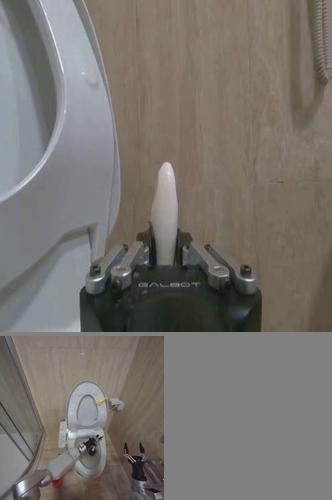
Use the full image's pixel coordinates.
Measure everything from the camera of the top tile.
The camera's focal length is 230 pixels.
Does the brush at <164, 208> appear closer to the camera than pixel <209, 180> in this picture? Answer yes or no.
yes

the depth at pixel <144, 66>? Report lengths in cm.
~63.8 cm

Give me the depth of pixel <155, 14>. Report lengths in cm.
~62.8 cm

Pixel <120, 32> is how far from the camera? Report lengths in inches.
~26.5 in

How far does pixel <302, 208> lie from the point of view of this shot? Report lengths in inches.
~19.1 in

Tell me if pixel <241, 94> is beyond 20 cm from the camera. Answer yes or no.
yes

